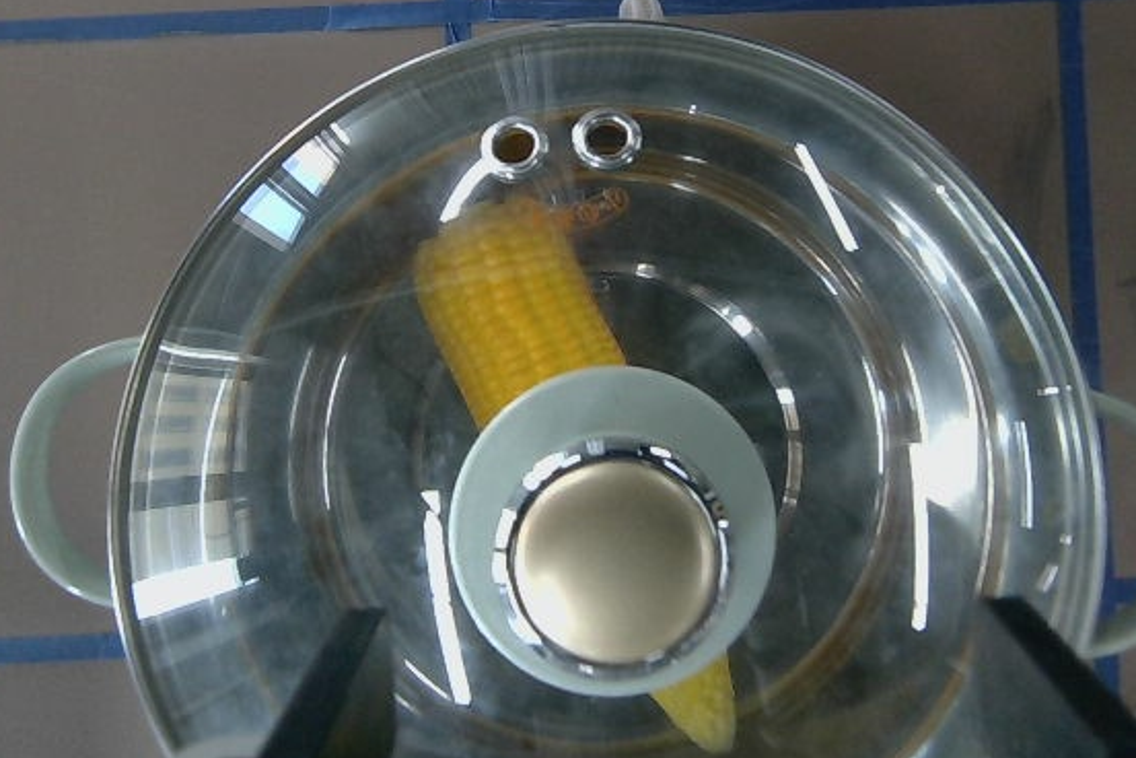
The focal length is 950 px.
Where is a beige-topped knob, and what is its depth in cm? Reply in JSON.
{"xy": [620, 557], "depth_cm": 16.6}
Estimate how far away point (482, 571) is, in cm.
17.3
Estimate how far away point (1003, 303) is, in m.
0.225
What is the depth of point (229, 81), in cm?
36.5
